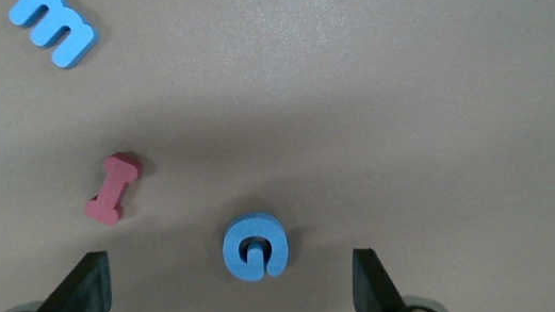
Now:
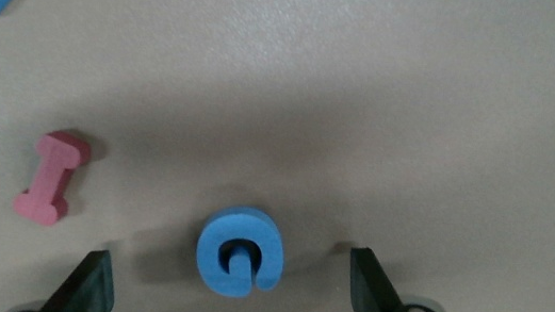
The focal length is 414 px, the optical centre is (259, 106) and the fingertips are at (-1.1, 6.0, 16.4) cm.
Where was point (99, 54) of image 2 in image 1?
[151, 94]
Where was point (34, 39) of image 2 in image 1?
[103, 83]
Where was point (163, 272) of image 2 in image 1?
[195, 261]
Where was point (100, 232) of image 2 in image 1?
[149, 230]
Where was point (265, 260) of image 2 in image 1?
[274, 252]
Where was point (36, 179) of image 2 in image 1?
[103, 190]
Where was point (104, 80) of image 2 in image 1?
[154, 114]
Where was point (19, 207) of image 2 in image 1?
[89, 210]
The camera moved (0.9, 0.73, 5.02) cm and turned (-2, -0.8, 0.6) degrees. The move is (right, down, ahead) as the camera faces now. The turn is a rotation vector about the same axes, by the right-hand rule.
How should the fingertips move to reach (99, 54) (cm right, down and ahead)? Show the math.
In image 1: (151, 94)
Lens distortion: small
Without the rotation = (151, 94) rotated by (2, 0.8, -0.6) degrees = (157, 81)
Disparity in x = 157 - 99 = 58 px
Pixels from centre = 157 - 259 = -102 px
Depth = (focal length × move right - pixels from centre × move ahead) / disparity = (414 × 0.9 - (-102) × 5.02) / 58 = (372.6 - (-512.04)) / 58 = 884.64 / 58 = 15.3 cm
Right of the camera = (x - centre x) × depth / focal length = (99 - 259) × 15.3 / 414 = -5.9 cm
Down from the camera = (y - centre y) × depth / focal length = (54 - 106) × 15.3 / 414 = -1.9 cm
From the fingertips = (right, down, depth) - fingertips = (-5.9, -1.9, 15.3) - (-1.1, 6.0, 16.4) = (-4.8, -7.9, -1.1) cm
Between the fingers? no
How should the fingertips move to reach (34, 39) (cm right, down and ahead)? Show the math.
In image 1: (103, 83)
Lens distortion: small
Without the rotation = (103, 83) rotated by (2, 0.8, -0.6) degrees = (109, 70)
Disparity in x = 109 - 34 = 75 px
Pixels from centre = 109 - 259 = -150 px
Depth = (focal length × move right - pixels from centre × move ahead) / disparity = (414 × 0.9 - (-150) × 5.02) / 75 = (372.6 - (-753)) / 75 = 1125.6 / 75 = 15.0 cm
Right of the camera = (x - centre x) × depth / focal length = (34 - 259) × 15.0 / 414 = -8.2 cm
Down from the camera = (y - centre y) × depth / focal length = (39 - 106) × 15.0 / 414 = -2.4 cm
From the fingertips = (right, down, depth) - fingertips = (-8.2, -2.4, 15.0) - (-1.1, 6.0, 16.4) = (-7.1, -8.4, -1.4) cm
Between the fingers? no
